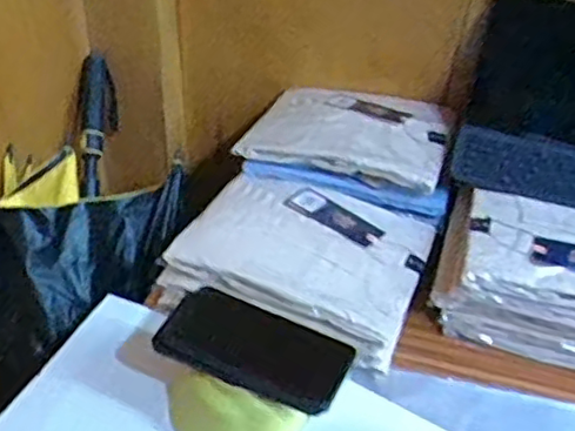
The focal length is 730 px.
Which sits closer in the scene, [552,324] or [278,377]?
[278,377]

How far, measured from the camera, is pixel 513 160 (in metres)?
0.891

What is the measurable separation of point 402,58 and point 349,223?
41.9 centimetres

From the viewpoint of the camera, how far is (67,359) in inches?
29.05

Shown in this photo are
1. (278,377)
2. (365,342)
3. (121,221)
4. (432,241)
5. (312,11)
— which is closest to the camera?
(278,377)

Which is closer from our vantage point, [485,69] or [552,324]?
[552,324]

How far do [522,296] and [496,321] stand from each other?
2.18 inches

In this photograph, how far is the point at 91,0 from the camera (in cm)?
102.2

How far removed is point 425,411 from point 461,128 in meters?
0.378

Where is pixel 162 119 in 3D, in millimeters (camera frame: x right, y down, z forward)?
(-197, -152, 1147)

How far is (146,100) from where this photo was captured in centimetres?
112.9

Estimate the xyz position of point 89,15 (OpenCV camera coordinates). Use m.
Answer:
(-0.282, -0.286, 1.034)

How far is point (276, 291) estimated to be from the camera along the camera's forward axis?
761 mm

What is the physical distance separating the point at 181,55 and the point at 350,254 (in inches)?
18.18

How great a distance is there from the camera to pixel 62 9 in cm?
101.1

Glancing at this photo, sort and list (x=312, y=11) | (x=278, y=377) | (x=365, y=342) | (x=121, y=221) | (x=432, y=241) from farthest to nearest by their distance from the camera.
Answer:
(x=312, y=11), (x=121, y=221), (x=432, y=241), (x=365, y=342), (x=278, y=377)

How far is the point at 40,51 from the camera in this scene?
1018mm

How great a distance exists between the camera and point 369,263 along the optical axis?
32.33 inches

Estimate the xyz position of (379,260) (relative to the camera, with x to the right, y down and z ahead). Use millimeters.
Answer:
(104, 51, 831)

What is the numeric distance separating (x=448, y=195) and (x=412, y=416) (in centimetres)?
28.8

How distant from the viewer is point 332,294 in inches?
29.83

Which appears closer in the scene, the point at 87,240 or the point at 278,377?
the point at 278,377

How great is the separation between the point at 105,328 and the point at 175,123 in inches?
18.15
